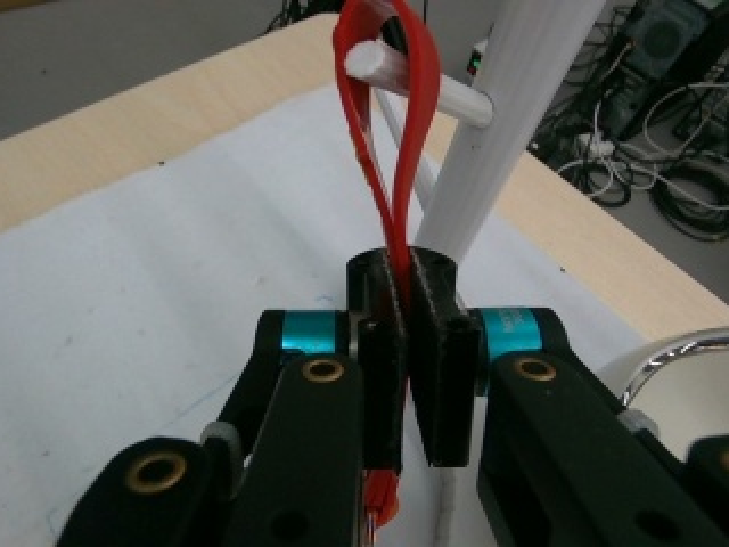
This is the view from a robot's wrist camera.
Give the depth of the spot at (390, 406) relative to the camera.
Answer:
8.2 centimetres
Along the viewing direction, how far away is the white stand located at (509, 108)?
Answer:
12.2 centimetres
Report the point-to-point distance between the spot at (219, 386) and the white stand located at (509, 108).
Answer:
16.4 centimetres
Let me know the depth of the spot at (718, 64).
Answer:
124.5 centimetres
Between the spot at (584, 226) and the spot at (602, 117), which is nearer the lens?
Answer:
the spot at (584, 226)
